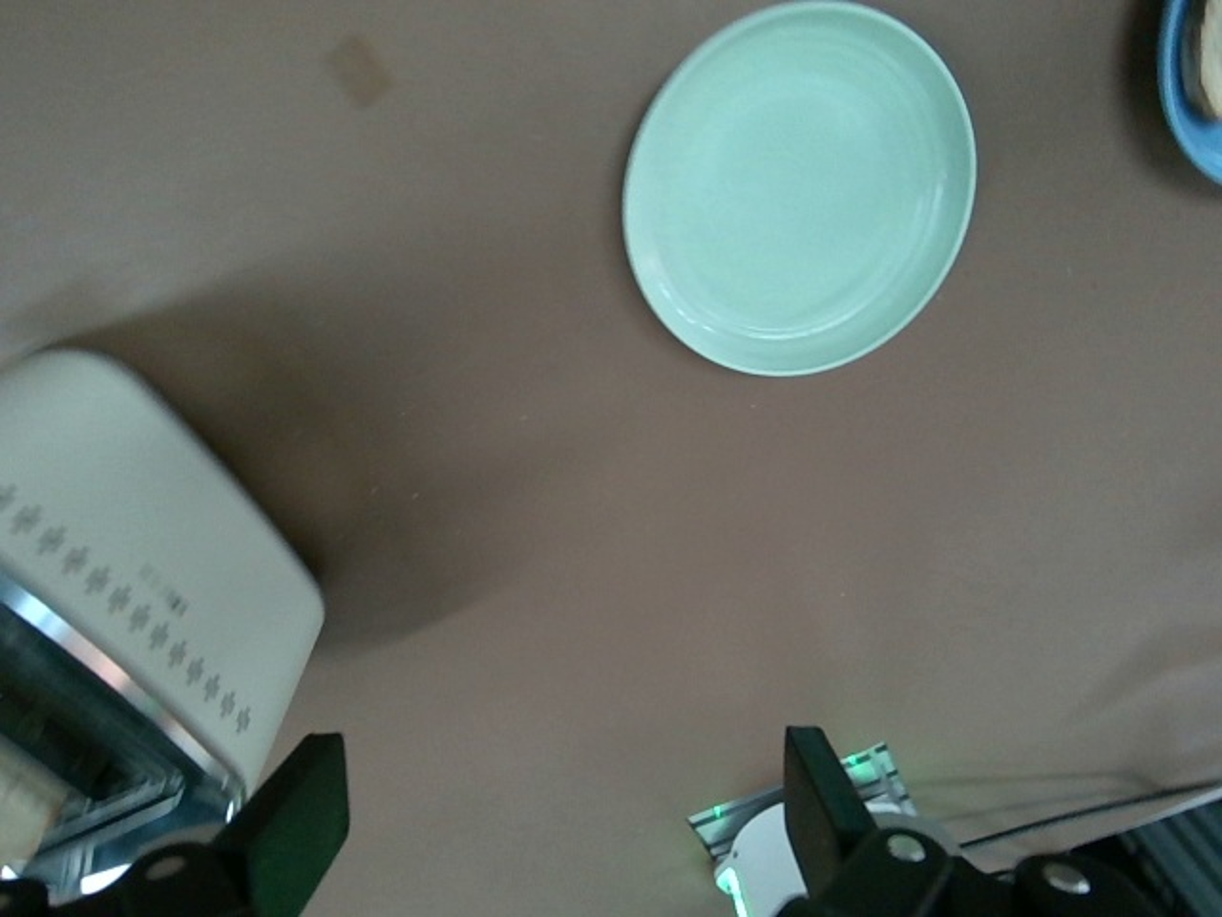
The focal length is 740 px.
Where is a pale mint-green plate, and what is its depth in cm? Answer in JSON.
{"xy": [799, 186], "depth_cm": 42.6}
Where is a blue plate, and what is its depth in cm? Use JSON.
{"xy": [1190, 132], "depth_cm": 41.4}
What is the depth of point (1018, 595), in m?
0.591
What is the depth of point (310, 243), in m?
0.424
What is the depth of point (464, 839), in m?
0.678
